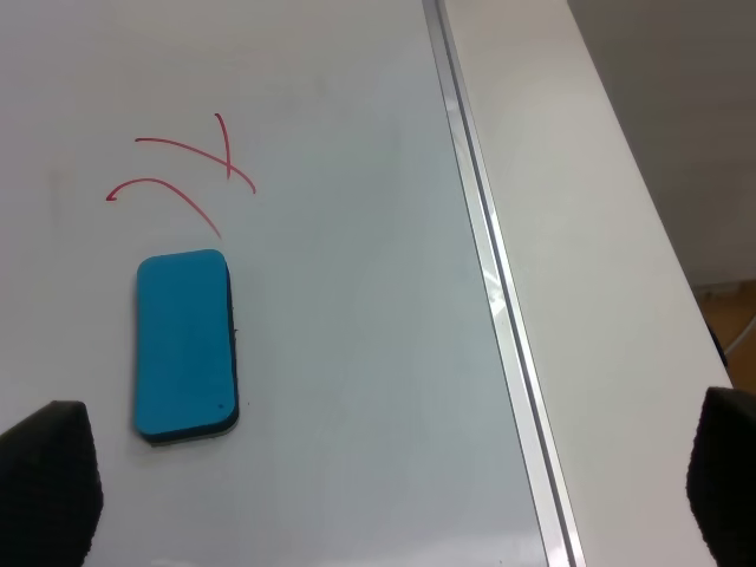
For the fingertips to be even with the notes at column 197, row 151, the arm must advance 42.7 cm.
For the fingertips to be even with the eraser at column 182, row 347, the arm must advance 25.7 cm.
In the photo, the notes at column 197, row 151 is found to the left of the gripper.
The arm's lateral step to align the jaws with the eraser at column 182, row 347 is 10.4 cm to the left.
